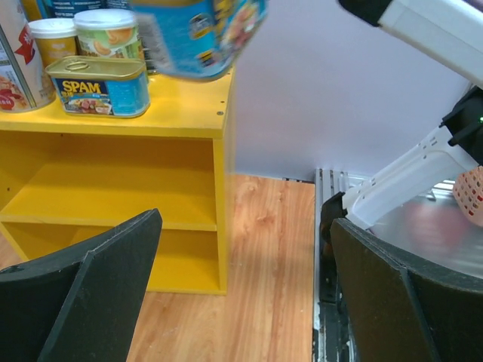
Q: Moving forward 0.1 metres, would the gripper's fingertips stop short of the green white-lidded can @ [108, 33]?
A: yes
Q: Do the gripper's fingertips sit within 0.6 metres of the Spam tin @ [104, 87], measured in a straight line?
A: yes
Q: From the lid @ [101, 19], in which camera directions and by how much does the green white-lidded can @ [108, 33] lie? Left/right, up/down, forward/back please.
A: 0.008 metres to the right, 0.017 metres down and 0.000 metres back
